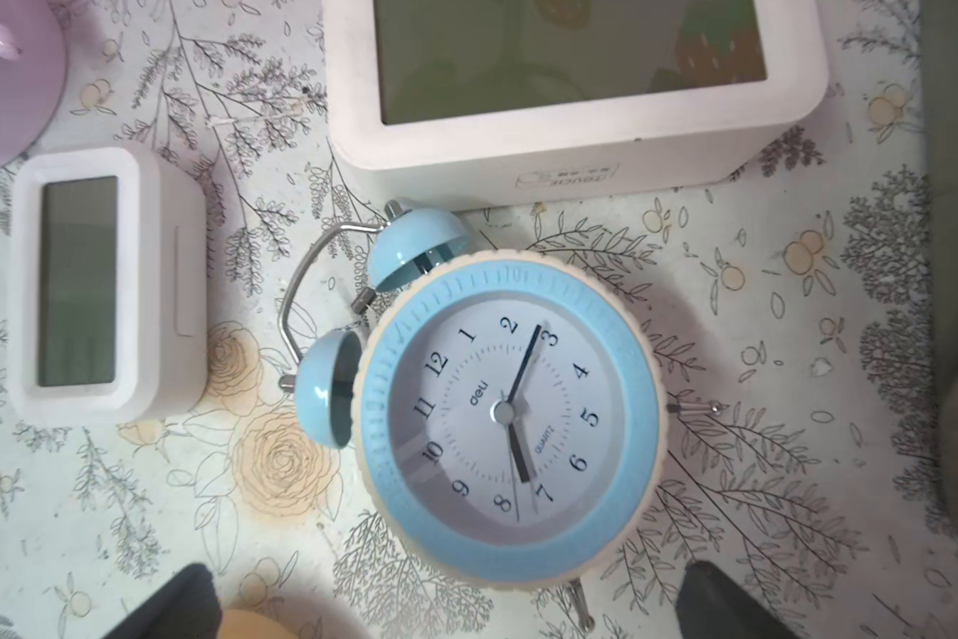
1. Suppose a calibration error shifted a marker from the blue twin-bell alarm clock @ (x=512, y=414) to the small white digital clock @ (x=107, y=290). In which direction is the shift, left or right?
left
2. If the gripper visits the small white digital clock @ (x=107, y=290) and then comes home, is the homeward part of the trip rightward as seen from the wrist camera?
yes
